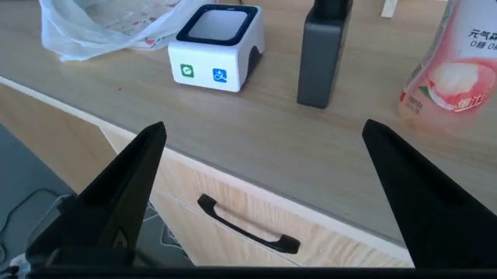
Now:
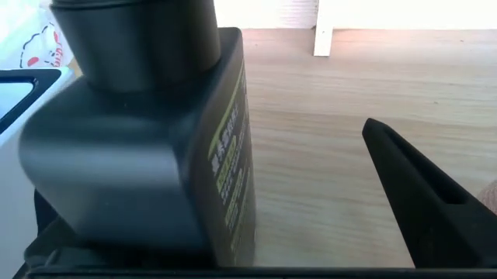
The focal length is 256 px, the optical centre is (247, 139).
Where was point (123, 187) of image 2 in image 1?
[329, 33]
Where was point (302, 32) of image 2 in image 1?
[376, 0]
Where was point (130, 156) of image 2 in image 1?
[333, 26]
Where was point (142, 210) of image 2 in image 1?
[330, 40]
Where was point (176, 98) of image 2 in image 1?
[341, 16]
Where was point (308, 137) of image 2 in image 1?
[366, 61]
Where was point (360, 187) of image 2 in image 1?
[387, 84]
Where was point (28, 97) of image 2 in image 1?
[245, 18]
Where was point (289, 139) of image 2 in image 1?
[355, 60]
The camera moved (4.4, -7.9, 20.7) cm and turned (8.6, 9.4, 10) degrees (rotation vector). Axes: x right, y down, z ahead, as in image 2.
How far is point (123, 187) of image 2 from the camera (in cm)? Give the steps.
Match in image 1: (329, 33)
Lens distortion: small
Corrected for the turn = (329, 33) rotated by (-8.6, -9.4, -10) degrees = (267, 70)
Disparity in x = 267 - 123 = 144 px
Pixels from centre = 267 - 247 = 20 px
Depth = (focal length * move right - pixels from centre * move ahead) / disparity = (256 * 4.4 - 20 * 20.7) / 144 = (1126.4 - 414) / 144 = 712.4 / 144 = 4.9 cm
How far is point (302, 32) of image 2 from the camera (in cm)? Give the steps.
Match in image 1: (376, 0)
Lens distortion: small
Corrected for the turn = (376, 0) rotated by (-8.6, -9.4, -10) degrees = (301, 38)
Disparity in y = 38 - 32 = 6 px, too small to triangulate
Depth: about 38.2 cm
